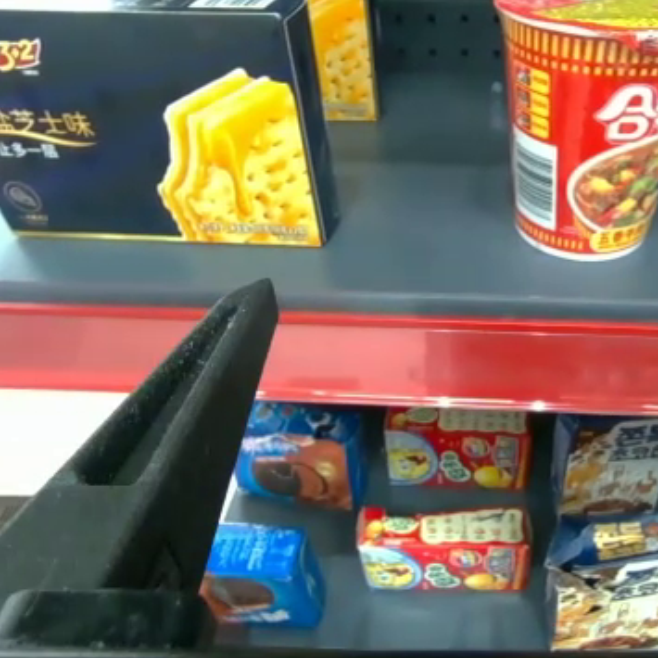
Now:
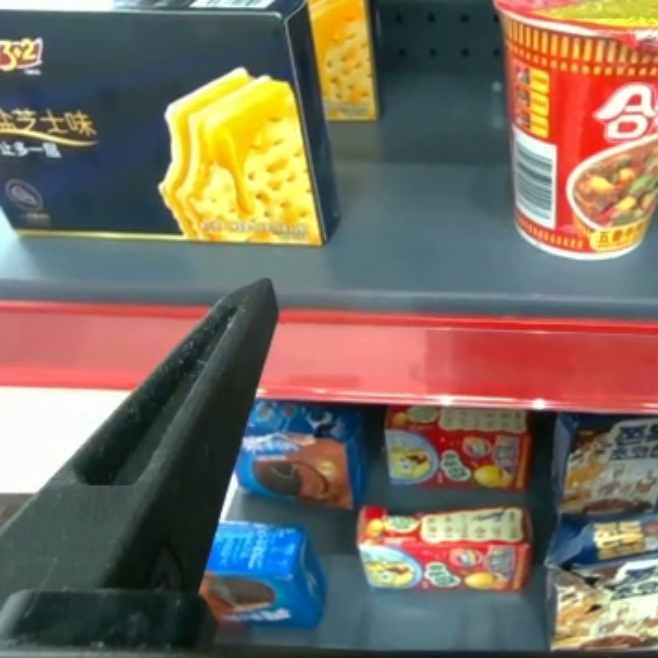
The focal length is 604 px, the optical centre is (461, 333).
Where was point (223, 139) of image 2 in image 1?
[222, 140]
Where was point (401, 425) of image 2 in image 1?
[400, 426]
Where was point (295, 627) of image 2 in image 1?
[294, 628]
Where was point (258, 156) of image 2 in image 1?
[257, 157]
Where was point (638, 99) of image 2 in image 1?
[639, 100]
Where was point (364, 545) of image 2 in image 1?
[363, 546]
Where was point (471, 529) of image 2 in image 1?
[471, 530]
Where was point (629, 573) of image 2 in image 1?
[629, 574]
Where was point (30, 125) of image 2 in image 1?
[28, 125]
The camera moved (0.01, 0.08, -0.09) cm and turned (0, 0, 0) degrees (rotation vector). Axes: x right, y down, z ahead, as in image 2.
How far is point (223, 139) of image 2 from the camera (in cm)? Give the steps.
Match in image 1: (222, 140)
Lens distortion: small
Corrected for the turn = (222, 140) rotated by (0, 0, 0) degrees = (222, 140)
Disparity in x = 222 - 223 = -1 px, too small to triangulate
Estimated depth ≈ 23.5 cm
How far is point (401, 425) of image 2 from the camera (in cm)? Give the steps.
Match in image 1: (400, 426)
Lens distortion: small
Corrected for the turn = (400, 426) rotated by (0, 0, 0) degrees = (400, 426)
Disparity in x = 400 - 401 = -1 px, too small to triangulate
Estimated depth ≈ 55.6 cm
